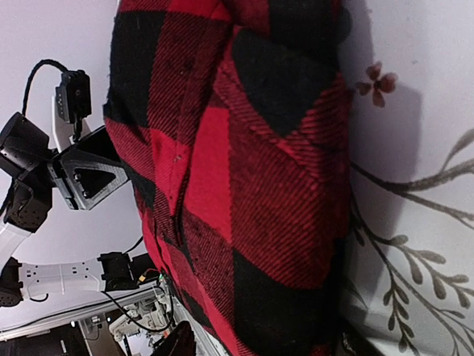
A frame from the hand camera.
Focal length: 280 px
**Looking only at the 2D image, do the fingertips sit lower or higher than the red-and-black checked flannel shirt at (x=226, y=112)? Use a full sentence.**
The fingertips are lower in the 2D image.

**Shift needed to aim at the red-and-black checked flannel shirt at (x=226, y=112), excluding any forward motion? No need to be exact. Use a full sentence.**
The sideways and vertical offset from the gripper's axis to the red-and-black checked flannel shirt is 9 mm to the left and 77 mm up.

